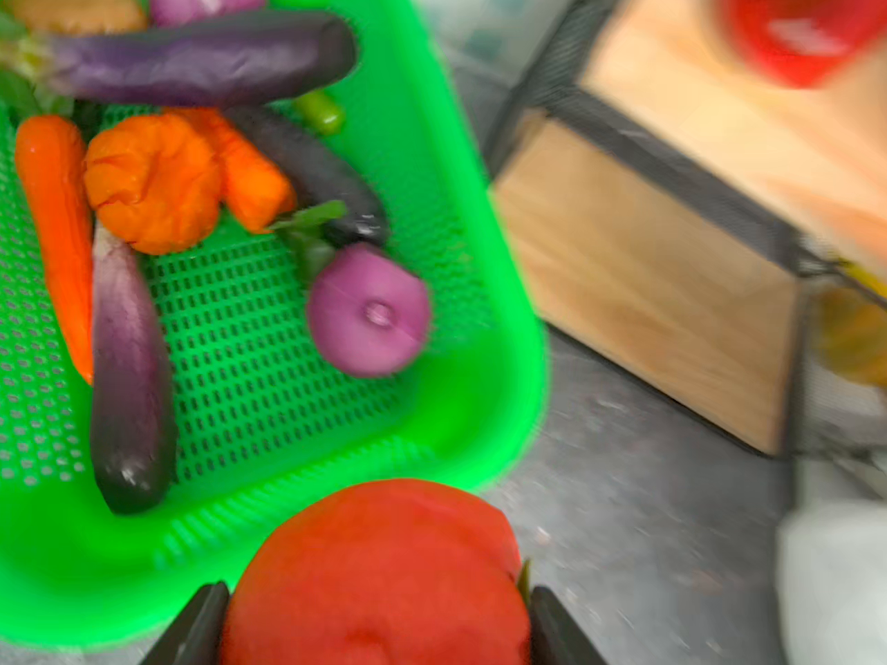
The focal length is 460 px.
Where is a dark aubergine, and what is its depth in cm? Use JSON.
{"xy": [260, 56], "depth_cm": 27.0}
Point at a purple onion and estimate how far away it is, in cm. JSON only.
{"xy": [370, 309], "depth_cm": 24.7}
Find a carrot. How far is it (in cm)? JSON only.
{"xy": [48, 151], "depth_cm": 26.0}
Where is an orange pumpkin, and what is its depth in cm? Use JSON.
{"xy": [154, 165], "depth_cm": 24.5}
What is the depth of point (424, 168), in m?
0.271
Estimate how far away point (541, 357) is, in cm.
23.6
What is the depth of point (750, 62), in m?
0.198
